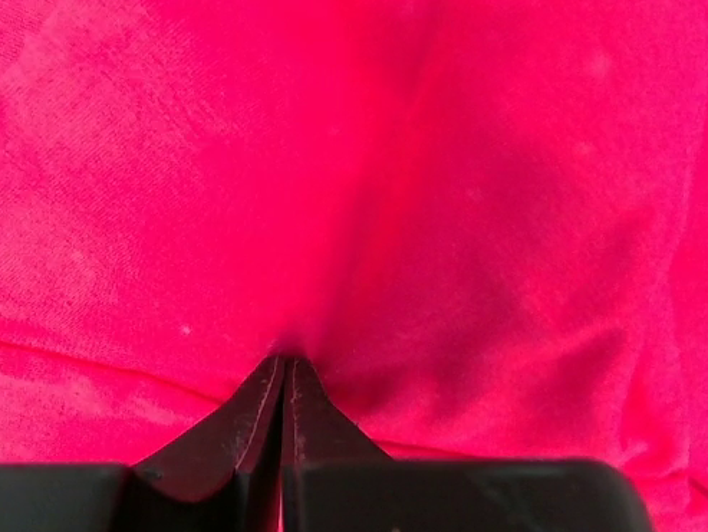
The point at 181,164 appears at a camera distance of 4.6 in.
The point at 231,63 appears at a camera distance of 4.3 in.
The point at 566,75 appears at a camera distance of 4.4 in.
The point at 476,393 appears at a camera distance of 5.4 in.
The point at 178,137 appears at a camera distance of 4.5 in.
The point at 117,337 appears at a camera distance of 5.0 in.
